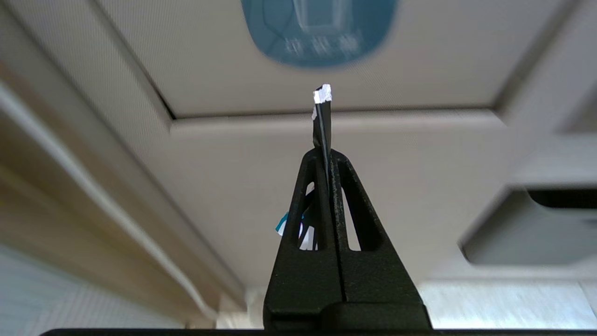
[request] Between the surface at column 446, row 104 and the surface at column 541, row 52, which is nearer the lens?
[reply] The surface at column 541, row 52
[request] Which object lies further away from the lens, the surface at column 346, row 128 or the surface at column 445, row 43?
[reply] The surface at column 346, row 128
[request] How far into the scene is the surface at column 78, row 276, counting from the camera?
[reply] Approximately 12.8 in
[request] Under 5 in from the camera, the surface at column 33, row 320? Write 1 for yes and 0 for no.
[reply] 0
